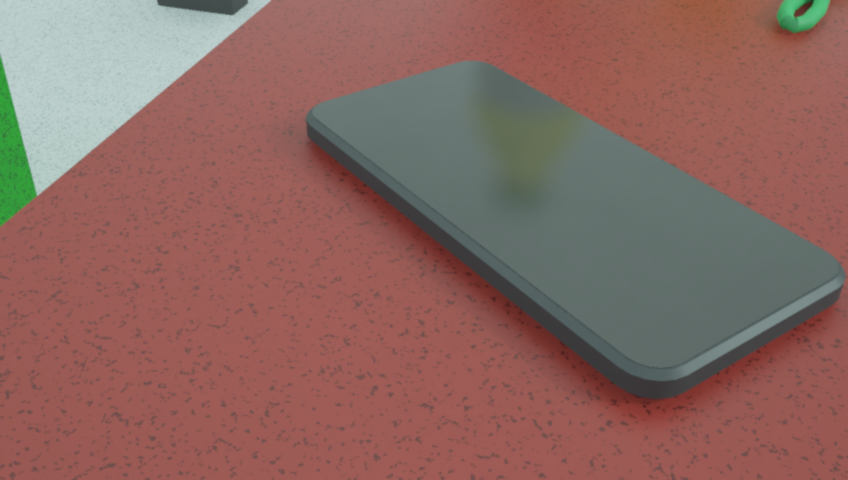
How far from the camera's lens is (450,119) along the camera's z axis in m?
0.278

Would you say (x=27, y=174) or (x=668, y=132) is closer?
(x=668, y=132)

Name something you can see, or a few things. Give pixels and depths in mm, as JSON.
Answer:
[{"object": "phone", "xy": [580, 224], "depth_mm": 234}]

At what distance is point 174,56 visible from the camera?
2205 millimetres

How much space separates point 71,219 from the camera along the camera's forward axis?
24.7cm

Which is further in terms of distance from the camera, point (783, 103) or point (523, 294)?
point (783, 103)

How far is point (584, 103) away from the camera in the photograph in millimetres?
306

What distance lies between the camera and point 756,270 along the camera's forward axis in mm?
219

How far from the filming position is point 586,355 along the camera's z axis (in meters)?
0.202

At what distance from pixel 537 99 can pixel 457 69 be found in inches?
1.25

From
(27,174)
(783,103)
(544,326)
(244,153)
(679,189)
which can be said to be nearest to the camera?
(544,326)

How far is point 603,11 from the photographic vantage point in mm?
372

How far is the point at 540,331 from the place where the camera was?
213mm

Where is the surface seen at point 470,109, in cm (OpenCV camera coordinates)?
(1.4, -3.9, 28.4)

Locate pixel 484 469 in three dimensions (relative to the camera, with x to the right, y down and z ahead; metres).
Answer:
(0.011, 0.044, 0.180)

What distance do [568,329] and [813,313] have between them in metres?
0.059

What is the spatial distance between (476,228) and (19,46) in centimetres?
227.4

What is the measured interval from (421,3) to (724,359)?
0.223 metres
